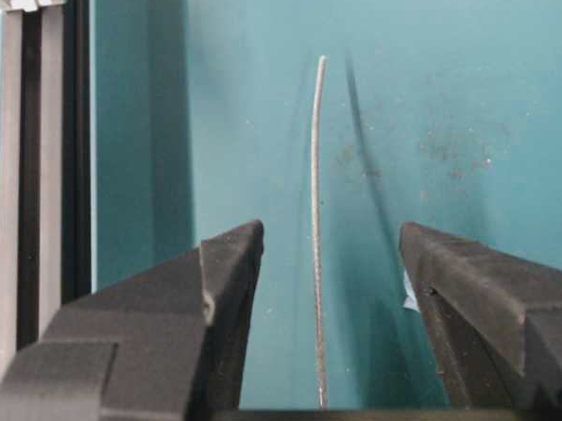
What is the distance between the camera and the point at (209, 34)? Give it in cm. 22 cm
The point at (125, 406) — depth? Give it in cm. 7 cm
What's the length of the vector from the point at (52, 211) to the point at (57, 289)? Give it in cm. 2 cm
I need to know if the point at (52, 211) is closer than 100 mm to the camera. no
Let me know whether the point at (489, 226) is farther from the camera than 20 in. no
